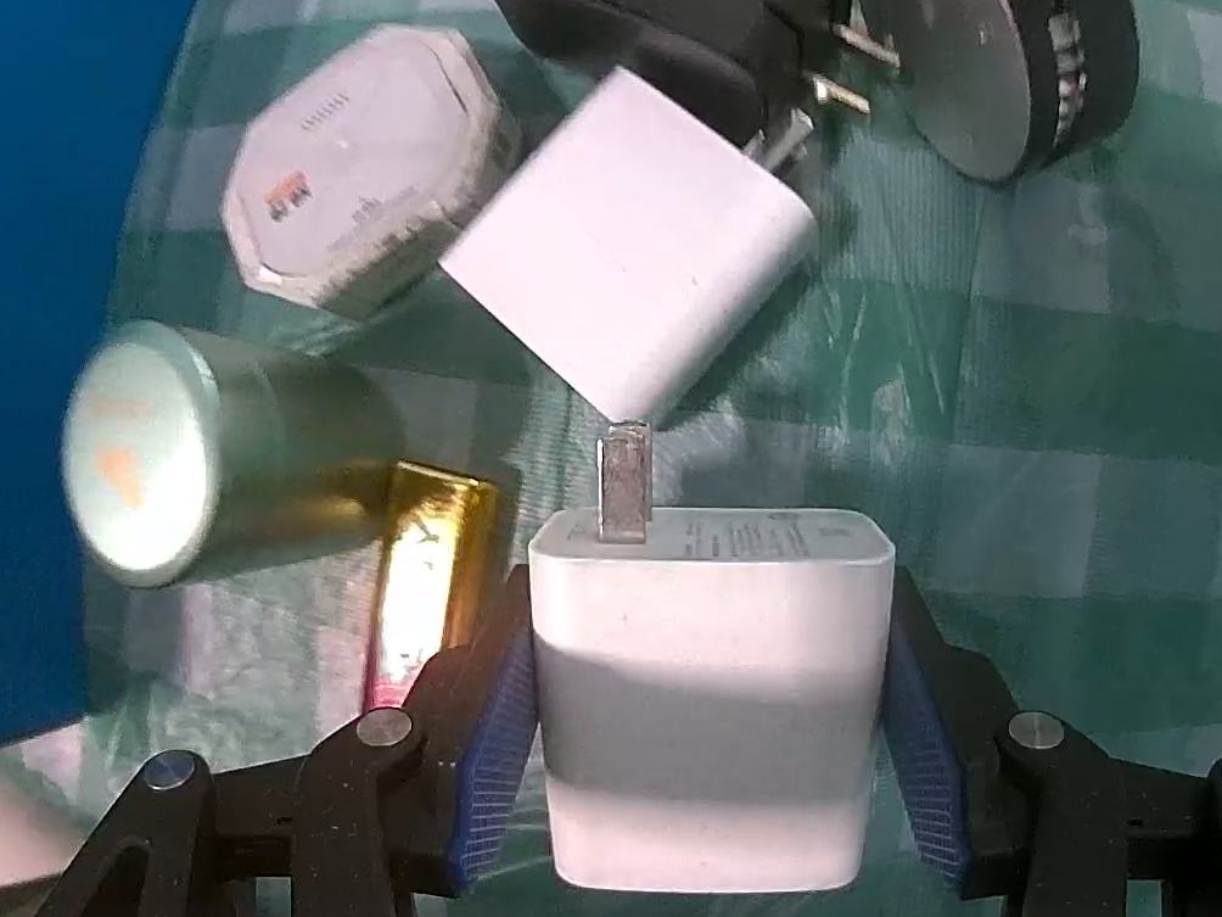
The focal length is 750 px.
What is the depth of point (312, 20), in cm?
16.5
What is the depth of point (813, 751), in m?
0.097
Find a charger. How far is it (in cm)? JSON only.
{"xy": [634, 238], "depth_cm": 12.6}
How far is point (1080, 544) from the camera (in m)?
0.140
